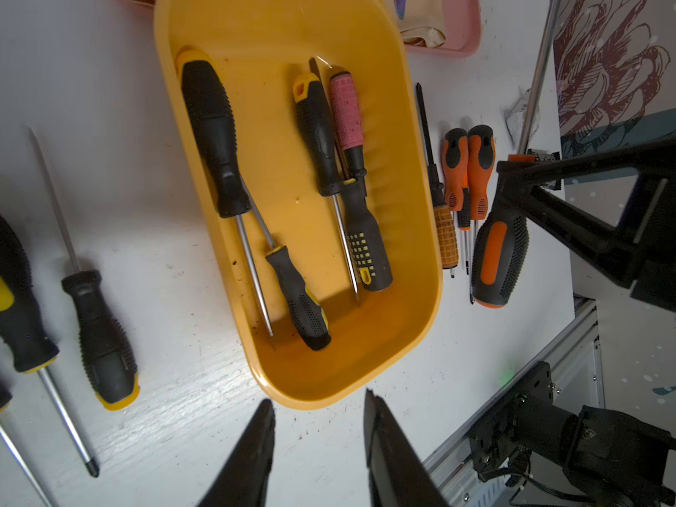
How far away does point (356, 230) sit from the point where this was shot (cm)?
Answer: 23.6 cm
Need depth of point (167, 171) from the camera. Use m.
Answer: 0.179 m
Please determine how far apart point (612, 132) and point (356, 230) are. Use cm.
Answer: 55.8 cm
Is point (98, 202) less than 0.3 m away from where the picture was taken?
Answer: yes
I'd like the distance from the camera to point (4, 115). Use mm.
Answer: 136 mm
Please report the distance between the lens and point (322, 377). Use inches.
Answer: 7.7 in
